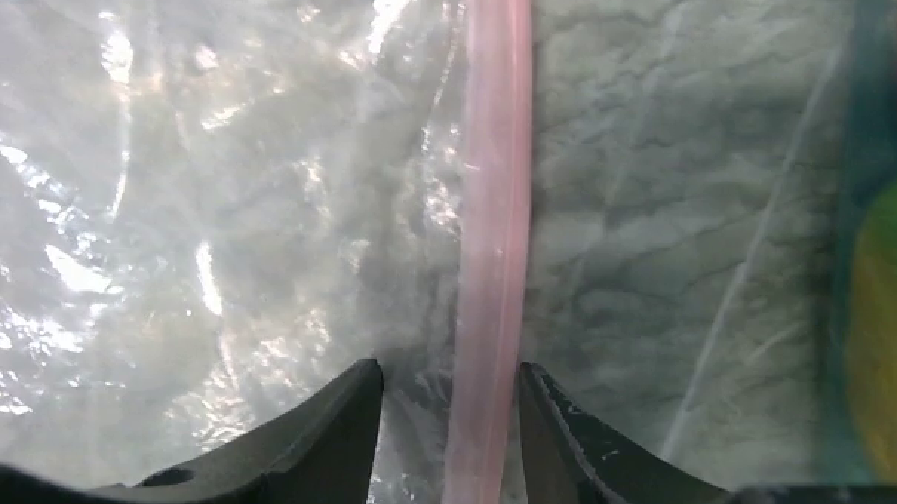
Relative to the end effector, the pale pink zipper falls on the right.
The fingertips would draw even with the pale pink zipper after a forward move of 2.8 cm.
